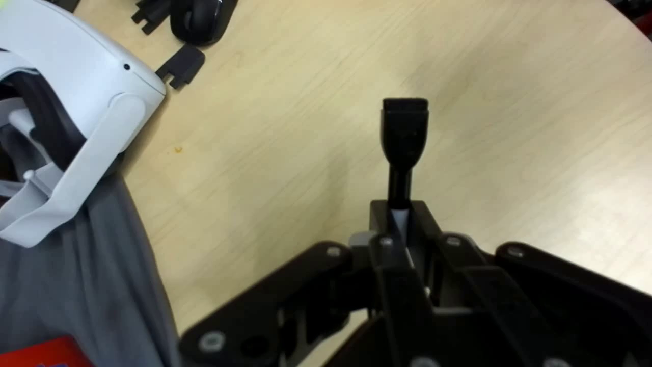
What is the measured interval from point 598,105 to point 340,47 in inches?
9.61

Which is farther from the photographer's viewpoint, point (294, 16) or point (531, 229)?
point (294, 16)

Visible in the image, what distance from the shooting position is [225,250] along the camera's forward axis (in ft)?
1.18

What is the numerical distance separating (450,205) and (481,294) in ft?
0.84

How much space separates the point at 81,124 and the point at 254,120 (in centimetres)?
14.8

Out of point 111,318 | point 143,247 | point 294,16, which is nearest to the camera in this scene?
point 111,318

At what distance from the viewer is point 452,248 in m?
0.12

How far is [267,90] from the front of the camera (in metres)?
0.38

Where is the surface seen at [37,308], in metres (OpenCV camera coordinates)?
(-0.280, 0.118, 0.360)

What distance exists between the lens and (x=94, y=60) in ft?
1.02

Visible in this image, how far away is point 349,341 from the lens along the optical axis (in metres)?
0.09

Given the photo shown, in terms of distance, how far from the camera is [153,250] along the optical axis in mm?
368

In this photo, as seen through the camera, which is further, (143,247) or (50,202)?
(143,247)

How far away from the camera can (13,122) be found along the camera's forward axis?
33.4 cm

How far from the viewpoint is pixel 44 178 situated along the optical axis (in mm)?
347

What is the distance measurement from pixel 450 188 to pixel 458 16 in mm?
171

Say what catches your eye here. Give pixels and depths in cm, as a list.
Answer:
- marker (404, 134): 15.5 cm

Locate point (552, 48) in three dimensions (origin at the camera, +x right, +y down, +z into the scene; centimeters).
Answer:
(20.8, -12.7, 34.9)
